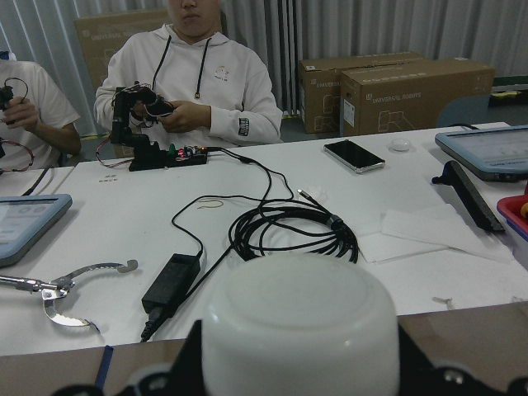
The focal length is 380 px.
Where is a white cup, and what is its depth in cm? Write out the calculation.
Pixel: (301, 325)
Opposite edges: (202, 325), (398, 325)
Size in the image = 398 - 202 = 196 px
True size ≈ 6.0 cm
Distance = focal length × true size / size in the image = 380 × 6.0 / 196 = 11.6 cm
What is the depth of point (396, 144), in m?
0.969
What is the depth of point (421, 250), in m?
0.635
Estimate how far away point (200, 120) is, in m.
1.164
